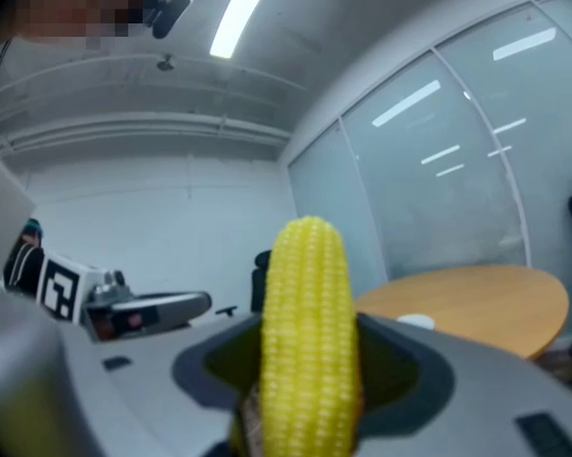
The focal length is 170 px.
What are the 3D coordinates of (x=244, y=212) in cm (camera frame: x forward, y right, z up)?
(218.7, -53.9, 21.1)

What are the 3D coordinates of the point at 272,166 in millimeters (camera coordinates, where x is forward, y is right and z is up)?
(2556, -219, 963)

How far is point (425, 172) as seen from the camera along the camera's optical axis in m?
0.922

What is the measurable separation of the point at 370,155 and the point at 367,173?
161 millimetres

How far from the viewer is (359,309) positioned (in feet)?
2.417

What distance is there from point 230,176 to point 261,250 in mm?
1075

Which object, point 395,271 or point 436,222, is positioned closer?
point 436,222

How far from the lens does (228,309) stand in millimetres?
1596

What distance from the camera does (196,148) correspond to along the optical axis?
6.885 feet

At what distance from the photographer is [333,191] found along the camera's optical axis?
171.6cm

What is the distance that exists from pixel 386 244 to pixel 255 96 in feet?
8.495

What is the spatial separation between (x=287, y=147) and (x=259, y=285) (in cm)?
191.8

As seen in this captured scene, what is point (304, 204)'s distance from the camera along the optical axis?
2172 millimetres

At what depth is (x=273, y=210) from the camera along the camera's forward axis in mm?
2368

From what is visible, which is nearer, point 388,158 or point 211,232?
point 388,158

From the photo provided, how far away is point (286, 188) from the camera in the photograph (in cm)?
249.0

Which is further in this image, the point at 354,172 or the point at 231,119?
the point at 231,119
